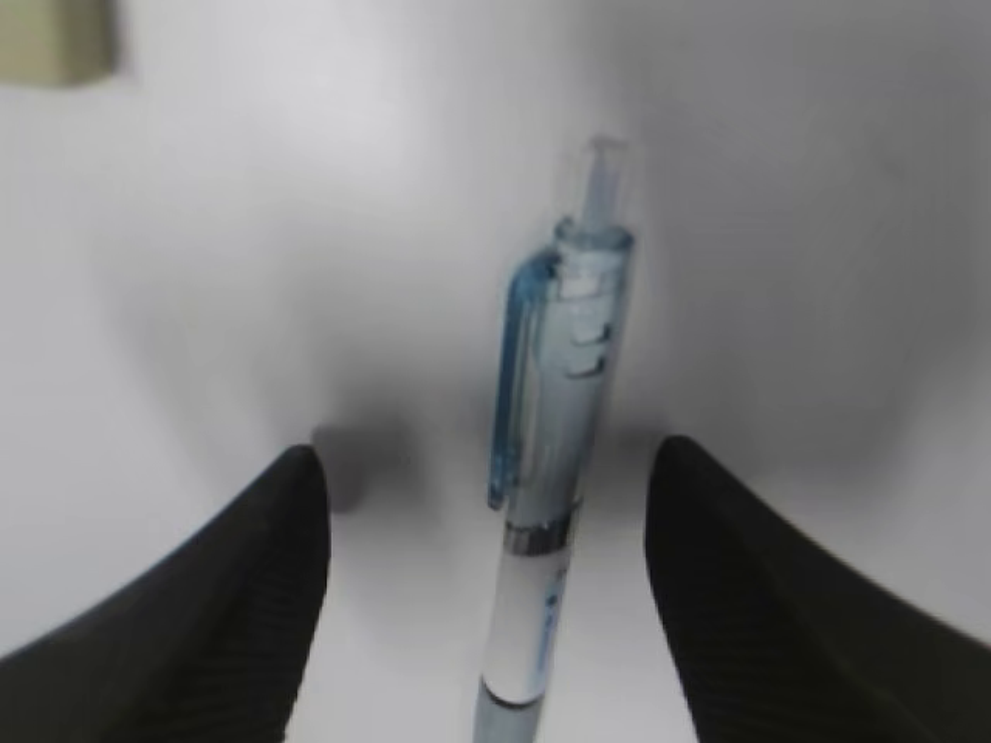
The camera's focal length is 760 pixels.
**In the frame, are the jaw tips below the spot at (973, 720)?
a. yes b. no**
b

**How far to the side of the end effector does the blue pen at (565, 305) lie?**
right: 0.4 inches

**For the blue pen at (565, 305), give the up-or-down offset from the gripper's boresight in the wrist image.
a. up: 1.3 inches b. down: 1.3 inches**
a

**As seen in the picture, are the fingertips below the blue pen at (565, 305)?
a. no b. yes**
b

